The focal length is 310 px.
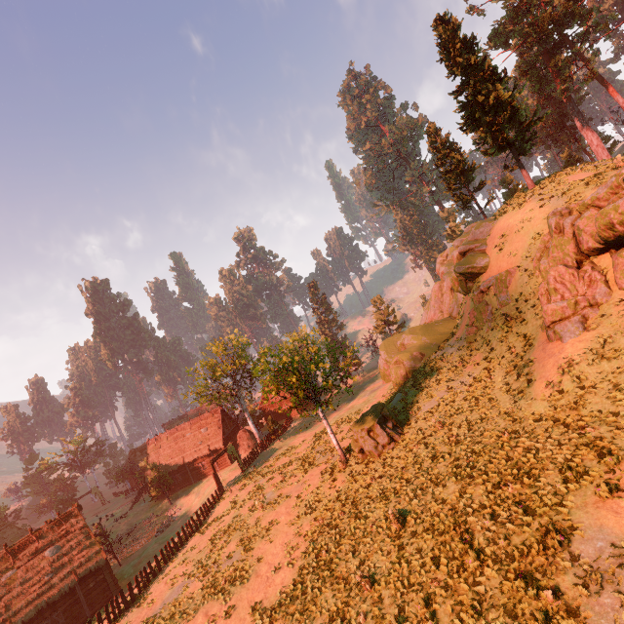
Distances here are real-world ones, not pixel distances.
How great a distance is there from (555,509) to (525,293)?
45.6ft

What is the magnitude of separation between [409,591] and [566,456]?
24.6 ft

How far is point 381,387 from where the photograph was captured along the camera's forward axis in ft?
138

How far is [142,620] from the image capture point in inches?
735

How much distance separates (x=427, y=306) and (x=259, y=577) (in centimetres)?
3997

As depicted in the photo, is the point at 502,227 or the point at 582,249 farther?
the point at 502,227

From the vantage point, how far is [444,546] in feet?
38.4

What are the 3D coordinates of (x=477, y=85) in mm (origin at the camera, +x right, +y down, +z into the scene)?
(12969, -17789, 24484)

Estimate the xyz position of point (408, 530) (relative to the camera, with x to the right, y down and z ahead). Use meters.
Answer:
(4.16, 9.48, 13.52)

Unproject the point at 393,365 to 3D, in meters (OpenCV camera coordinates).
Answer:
(9.08, 5.93, 34.81)

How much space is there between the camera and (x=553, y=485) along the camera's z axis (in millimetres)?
10836

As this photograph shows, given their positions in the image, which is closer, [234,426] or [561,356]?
[561,356]

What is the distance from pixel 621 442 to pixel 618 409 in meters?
1.45

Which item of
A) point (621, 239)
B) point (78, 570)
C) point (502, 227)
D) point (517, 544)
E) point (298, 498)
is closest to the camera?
point (517, 544)

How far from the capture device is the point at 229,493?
3173 cm

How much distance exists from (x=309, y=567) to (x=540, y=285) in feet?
65.8

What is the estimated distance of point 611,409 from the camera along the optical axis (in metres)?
11.7

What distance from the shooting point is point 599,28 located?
3697cm

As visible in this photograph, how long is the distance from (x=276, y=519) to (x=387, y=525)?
34.4ft

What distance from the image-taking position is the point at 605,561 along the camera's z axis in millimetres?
8164

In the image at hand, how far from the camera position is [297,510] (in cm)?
2158

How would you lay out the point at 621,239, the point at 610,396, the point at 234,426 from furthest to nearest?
the point at 234,426 → the point at 621,239 → the point at 610,396
